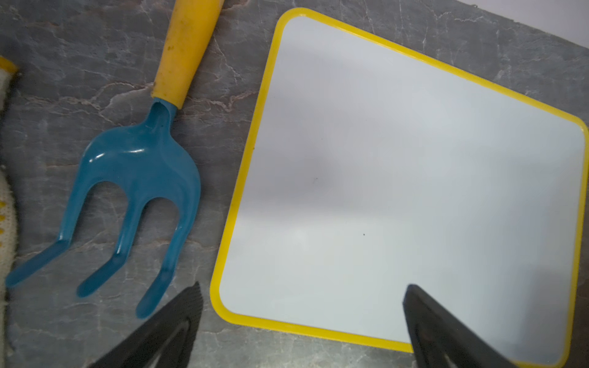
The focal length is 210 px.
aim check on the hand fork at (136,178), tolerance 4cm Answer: no
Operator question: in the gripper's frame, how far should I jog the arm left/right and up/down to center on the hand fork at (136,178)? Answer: left by 9.9cm, up by 3.2cm
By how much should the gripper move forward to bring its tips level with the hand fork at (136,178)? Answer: 5.2cm
